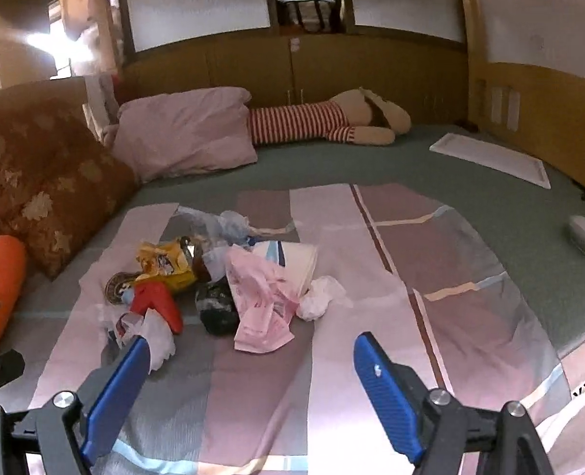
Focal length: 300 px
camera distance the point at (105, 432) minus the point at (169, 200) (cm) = -66.5
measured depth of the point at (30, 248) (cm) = 44.1
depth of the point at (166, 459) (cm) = 20.6
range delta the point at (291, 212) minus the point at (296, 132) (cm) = -46.9
